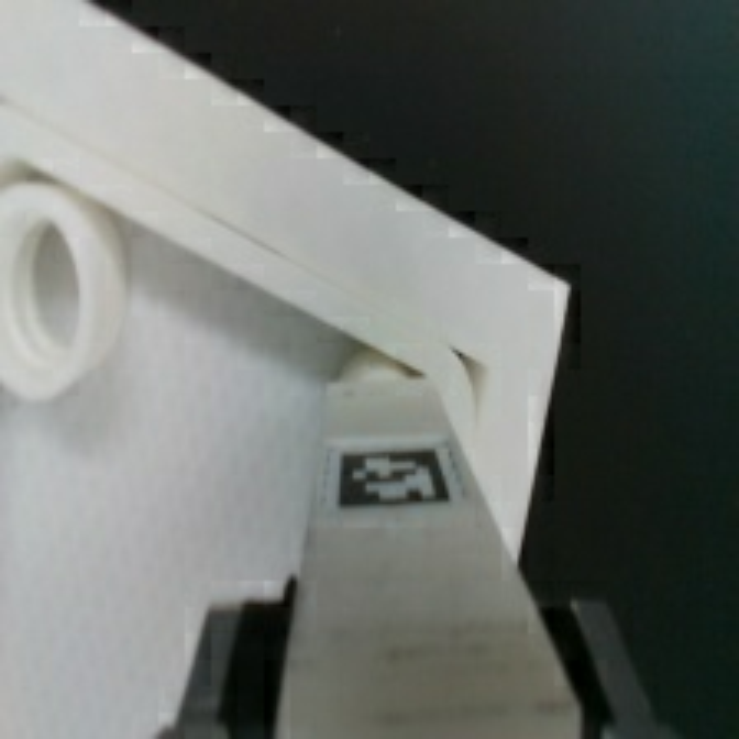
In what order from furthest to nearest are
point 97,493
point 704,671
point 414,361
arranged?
point 704,671
point 97,493
point 414,361

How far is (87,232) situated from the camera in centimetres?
15.0

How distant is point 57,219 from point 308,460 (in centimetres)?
8.6

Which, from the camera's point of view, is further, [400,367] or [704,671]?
[704,671]

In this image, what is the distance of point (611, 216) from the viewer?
0.186 metres

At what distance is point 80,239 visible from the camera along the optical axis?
14.8 centimetres

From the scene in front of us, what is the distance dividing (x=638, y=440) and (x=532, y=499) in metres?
0.041

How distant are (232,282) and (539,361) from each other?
101 millimetres

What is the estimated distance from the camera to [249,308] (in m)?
0.177

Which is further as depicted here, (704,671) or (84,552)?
(704,671)

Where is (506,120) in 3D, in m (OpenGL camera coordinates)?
(0.046, 0.047, -0.181)

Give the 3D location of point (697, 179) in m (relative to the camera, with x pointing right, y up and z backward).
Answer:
(0.116, 0.037, -0.188)

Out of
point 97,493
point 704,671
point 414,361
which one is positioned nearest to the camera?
point 414,361

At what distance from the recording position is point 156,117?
0.145 metres

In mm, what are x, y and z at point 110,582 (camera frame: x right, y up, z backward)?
(-92, -43, -182)

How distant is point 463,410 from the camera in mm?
160

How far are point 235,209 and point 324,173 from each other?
2.6 cm

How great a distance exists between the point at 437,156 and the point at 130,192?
97 mm

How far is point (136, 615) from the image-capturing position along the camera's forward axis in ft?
0.602

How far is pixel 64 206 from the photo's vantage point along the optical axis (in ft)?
0.482

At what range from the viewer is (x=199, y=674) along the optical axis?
3.03 inches

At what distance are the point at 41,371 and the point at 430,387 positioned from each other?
4.51 inches
